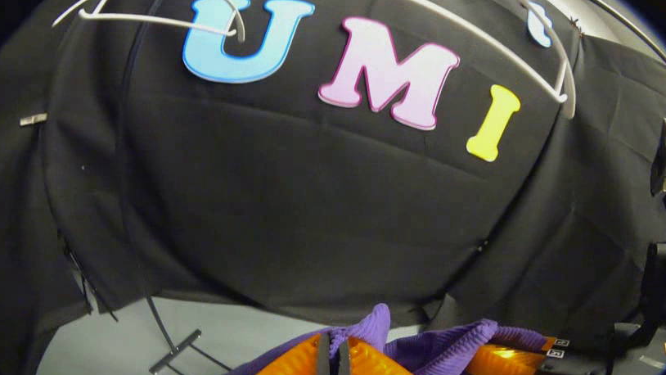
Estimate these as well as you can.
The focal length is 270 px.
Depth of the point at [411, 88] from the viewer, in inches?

25.8 in

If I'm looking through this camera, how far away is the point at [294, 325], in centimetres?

90.2 cm

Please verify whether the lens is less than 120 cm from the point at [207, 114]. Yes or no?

yes

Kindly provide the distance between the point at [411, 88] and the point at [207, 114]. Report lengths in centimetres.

55.2 cm

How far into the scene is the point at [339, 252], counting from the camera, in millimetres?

831 mm

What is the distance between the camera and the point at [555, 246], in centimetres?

68.3 cm

